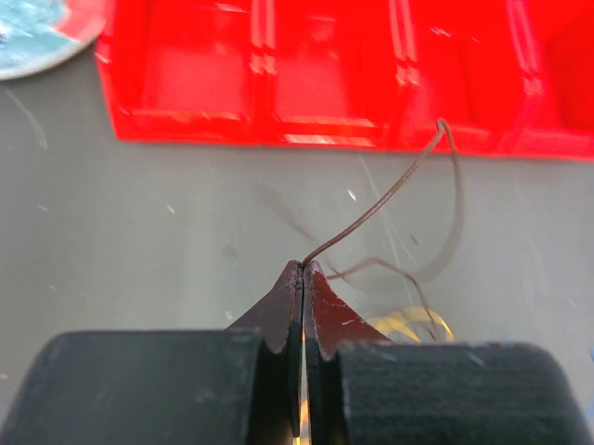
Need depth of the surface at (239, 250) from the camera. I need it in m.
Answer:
0.324 m
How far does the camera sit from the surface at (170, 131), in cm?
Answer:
30.8 cm
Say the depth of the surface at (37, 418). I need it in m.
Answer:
0.030 m
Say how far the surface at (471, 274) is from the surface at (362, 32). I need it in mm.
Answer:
275 mm
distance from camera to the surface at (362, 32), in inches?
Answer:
15.1 in
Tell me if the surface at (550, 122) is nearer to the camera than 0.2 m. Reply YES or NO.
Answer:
NO
